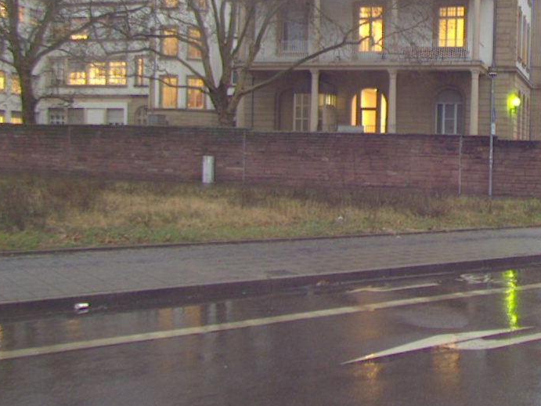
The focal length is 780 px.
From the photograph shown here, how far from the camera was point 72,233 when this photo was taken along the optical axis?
1257cm

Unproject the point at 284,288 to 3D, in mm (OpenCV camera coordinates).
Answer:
(204, 1035, 9984)

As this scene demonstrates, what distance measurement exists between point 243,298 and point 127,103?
230ft

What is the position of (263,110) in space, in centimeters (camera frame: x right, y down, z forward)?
(-32, -531, 4690)

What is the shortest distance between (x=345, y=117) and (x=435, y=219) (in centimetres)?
2825

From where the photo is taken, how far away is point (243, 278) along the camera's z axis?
9.76 meters

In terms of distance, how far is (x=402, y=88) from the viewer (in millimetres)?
43371

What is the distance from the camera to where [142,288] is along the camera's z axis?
9085 mm

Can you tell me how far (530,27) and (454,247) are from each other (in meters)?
41.2

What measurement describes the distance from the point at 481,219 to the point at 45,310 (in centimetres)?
1136

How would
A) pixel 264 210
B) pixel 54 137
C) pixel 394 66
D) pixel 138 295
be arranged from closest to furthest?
pixel 138 295, pixel 264 210, pixel 54 137, pixel 394 66

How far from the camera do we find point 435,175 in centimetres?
3021

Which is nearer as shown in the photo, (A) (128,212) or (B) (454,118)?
(A) (128,212)

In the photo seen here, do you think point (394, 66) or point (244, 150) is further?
point (394, 66)

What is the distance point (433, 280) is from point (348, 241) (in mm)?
2955

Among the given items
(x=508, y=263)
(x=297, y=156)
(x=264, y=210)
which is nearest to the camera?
(x=508, y=263)

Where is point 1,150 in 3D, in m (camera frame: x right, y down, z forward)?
(-12.73, -2.49, 39.57)

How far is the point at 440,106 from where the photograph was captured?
142 feet

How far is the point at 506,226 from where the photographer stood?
53.9ft

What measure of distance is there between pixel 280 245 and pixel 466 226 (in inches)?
195

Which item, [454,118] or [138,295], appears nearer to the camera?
[138,295]

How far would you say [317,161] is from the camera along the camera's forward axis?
105 feet

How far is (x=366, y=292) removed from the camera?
943 cm
